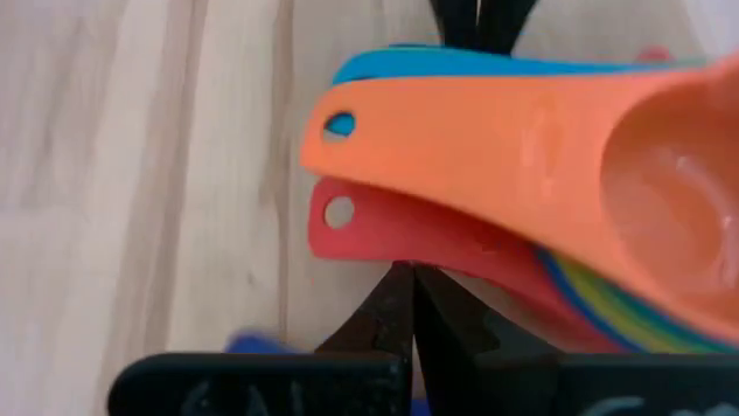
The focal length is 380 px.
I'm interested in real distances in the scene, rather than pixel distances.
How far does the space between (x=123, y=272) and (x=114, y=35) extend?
131 mm

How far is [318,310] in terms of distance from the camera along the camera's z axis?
5.70 inches

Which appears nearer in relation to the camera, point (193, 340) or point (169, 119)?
point (193, 340)

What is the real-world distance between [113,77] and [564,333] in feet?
0.768

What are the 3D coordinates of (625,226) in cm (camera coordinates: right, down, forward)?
(6.6, 0.5, 9.6)

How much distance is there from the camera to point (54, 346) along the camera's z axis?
15.0cm

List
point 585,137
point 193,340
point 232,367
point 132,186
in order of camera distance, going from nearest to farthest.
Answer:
1. point 232,367
2. point 585,137
3. point 193,340
4. point 132,186

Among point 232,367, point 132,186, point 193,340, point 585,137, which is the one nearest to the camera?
point 232,367

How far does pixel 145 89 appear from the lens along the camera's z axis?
0.616 feet

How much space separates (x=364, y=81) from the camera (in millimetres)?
110

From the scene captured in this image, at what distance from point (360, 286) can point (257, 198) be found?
5.9cm

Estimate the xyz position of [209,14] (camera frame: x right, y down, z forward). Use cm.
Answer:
(-8.5, -10.2, 20.0)

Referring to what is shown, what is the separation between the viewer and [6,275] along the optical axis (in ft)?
0.532

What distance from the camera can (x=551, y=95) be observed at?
0.287 ft

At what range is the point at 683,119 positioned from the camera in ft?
0.298

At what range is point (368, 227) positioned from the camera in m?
0.115

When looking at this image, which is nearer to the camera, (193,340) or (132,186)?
(193,340)

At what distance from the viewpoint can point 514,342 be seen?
60 millimetres

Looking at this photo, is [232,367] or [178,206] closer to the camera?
[232,367]

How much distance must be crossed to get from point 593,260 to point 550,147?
0.085 feet

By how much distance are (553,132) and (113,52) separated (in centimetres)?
21.9

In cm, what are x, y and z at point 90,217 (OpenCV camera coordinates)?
(-12.4, 0.4, 16.7)

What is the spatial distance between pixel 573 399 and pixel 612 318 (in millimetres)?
70
